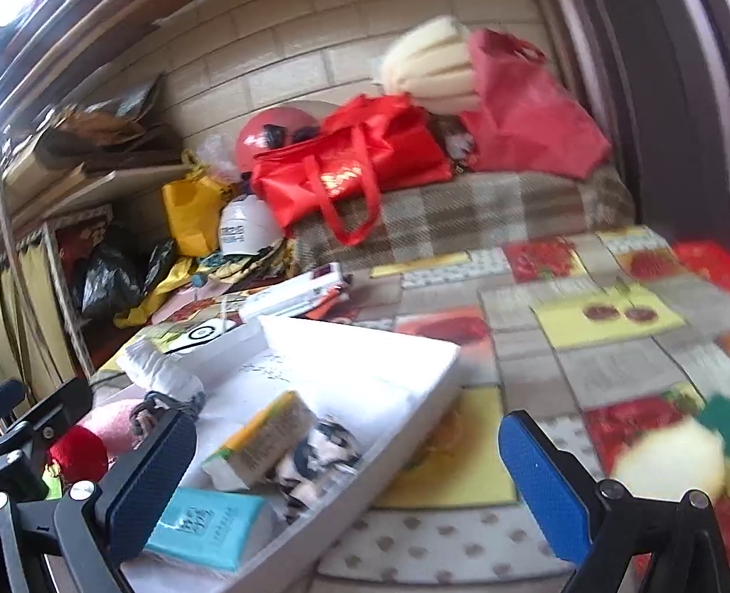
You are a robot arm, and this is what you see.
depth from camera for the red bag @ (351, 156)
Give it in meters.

Its depth is about 0.672 m.

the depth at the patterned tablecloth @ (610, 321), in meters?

Around 0.302 m.

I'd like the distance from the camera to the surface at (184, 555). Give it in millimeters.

That's 127 mm.

